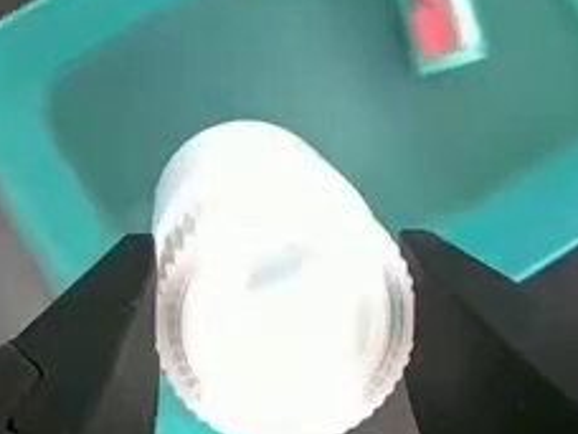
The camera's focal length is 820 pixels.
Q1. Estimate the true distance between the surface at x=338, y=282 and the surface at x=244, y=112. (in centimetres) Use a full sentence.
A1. Between the surface at x=338, y=282 and the surface at x=244, y=112, the distance is 18 centimetres.

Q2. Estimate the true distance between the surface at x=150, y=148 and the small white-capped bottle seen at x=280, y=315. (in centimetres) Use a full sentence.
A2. Between the surface at x=150, y=148 and the small white-capped bottle seen at x=280, y=315, the distance is 18 centimetres.

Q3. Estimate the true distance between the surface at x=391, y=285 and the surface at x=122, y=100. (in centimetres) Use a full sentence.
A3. Between the surface at x=391, y=285 and the surface at x=122, y=100, the distance is 18 centimetres.

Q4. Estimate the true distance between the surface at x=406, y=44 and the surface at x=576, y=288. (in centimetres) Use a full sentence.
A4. Between the surface at x=406, y=44 and the surface at x=576, y=288, the distance is 10 centimetres.

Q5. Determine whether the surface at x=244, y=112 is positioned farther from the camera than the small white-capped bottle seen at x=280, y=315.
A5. yes

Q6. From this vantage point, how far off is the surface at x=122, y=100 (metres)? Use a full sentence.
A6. The distance between the lens and the surface at x=122, y=100 is 0.26 metres.

